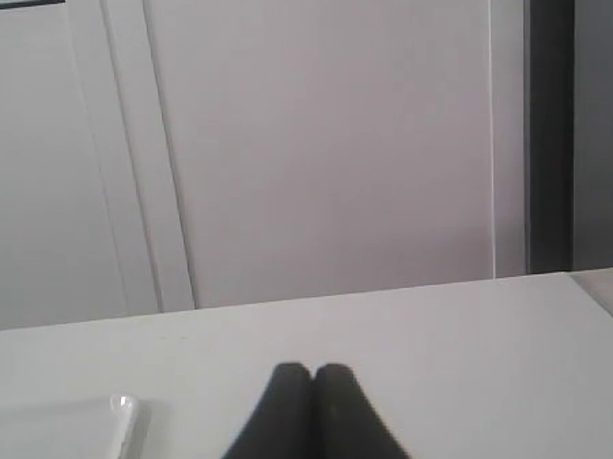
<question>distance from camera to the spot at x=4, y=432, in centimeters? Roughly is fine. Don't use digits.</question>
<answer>Fifty-three centimetres.</answer>
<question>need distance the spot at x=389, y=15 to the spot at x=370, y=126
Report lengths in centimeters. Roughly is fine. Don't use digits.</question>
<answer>Thirteen centimetres.</answer>
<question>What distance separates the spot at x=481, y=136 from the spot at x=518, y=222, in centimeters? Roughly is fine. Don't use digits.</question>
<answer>Twelve centimetres.</answer>
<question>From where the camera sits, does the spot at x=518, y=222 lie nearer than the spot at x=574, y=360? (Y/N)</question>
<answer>N.</answer>
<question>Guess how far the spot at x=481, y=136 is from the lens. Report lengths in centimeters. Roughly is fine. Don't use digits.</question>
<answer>Eighty centimetres.</answer>
